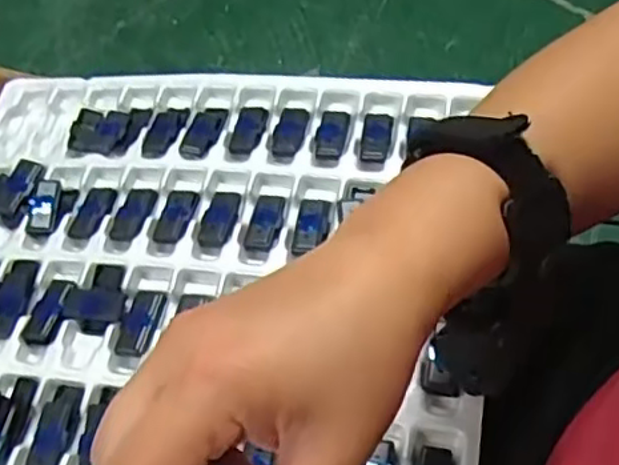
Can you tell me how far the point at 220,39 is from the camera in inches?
46.27

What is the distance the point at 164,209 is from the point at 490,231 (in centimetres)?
24.9

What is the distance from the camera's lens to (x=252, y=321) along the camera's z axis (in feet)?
0.738

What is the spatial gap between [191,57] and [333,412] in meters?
1.026

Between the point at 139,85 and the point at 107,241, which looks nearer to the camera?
the point at 107,241

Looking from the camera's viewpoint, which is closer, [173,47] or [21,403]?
[21,403]

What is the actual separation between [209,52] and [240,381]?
102.2cm

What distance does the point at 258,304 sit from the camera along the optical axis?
0.763 feet

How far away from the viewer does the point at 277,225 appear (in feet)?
1.426

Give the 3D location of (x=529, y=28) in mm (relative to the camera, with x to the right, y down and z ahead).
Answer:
(334, -310, 1120)

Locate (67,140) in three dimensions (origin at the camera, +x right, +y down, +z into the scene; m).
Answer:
(-0.160, -0.061, 0.503)

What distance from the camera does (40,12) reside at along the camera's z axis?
1.227 metres

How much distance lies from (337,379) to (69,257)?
0.890 feet

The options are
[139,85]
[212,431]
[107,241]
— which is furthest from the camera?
[139,85]

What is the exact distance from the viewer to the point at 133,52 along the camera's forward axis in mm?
1186

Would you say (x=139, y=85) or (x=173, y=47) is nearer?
(x=139, y=85)

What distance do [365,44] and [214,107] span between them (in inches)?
26.56

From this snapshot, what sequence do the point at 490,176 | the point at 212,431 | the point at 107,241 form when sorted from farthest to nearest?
the point at 107,241 → the point at 490,176 → the point at 212,431

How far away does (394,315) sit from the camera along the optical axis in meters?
0.237

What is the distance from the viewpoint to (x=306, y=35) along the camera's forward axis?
1.170 metres

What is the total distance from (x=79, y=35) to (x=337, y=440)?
44.13 inches

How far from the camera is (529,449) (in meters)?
0.366

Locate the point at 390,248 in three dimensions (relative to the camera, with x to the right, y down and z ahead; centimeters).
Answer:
(2.7, 0.5, 24.9)
